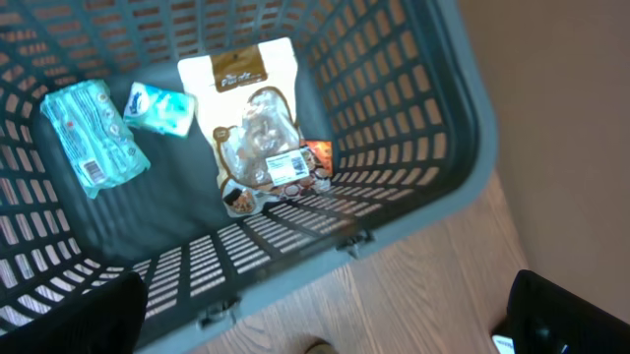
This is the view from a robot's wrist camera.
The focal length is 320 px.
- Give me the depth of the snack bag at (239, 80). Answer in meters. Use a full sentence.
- The distance from the camera to the snack bag at (239, 80) is 0.425 m.
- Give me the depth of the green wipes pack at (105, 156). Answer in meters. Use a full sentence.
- The distance from the camera to the green wipes pack at (105, 156) is 0.376 m.
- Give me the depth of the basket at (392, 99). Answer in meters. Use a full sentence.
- The distance from the camera to the basket at (392, 99) is 0.358 m.
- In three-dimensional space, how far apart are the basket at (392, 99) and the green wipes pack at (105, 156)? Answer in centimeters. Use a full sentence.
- Taking depth into account, the basket at (392, 99) and the green wipes pack at (105, 156) are 34.1 cm apart.
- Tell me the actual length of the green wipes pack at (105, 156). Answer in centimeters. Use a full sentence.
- The maximum extent of the green wipes pack at (105, 156) is roughly 12.3 cm.
